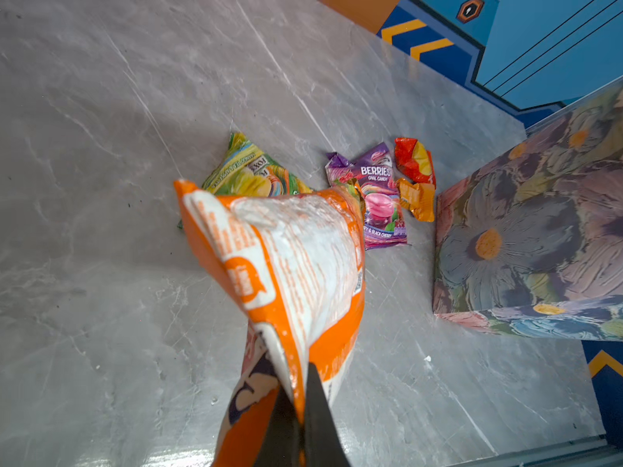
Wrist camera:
From the camera's viewpoint, the farther of point column 548, row 443 and the glossy orange packet at column 292, row 259 is point column 548, row 443.
The depth at point column 194, row 181 is 30.1 cm.
The straight-line distance between point column 514, row 202 and the glossy orange packet at column 292, row 259 is 35.6 cm.
The distance from the camera to point column 547, row 109 comes out to 75.4 cm.
The actual distance between point column 512, row 206 and point column 194, row 181 is close to 38.6 cm.
